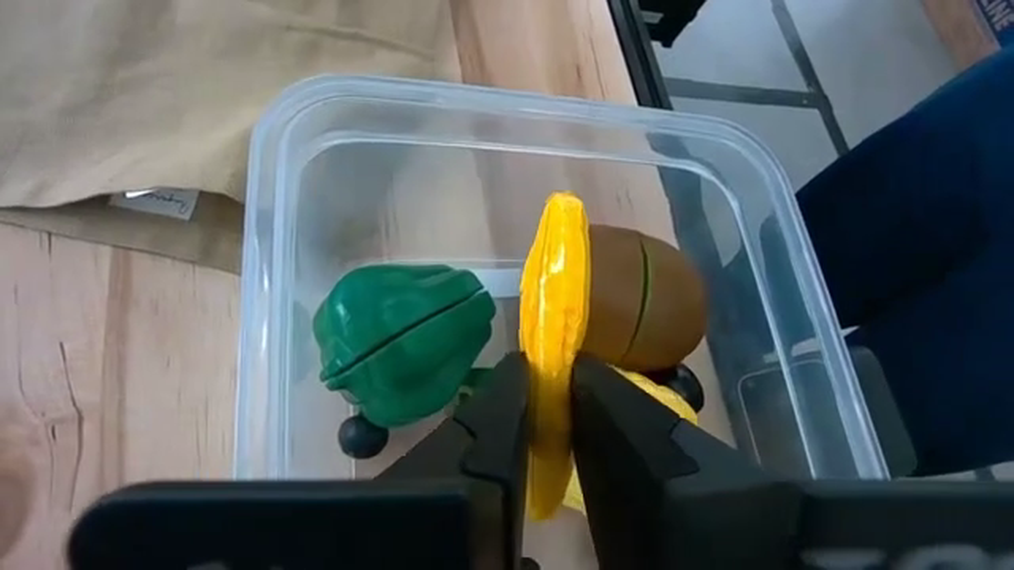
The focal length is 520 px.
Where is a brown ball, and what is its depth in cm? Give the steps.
Location: (650, 303)
Opposite edges: (641, 371), (650, 238)
Size in the image = √((650 − 641)² + (371 − 238)²) = 133 px
Actual size ≈ 4.7 cm
Depth = focal length × actual size / size in the image = 520 × 4.7 / 133 = 18.4 cm
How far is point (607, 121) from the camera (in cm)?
16.8
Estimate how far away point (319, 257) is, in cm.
19.2
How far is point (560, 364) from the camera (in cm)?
10.0
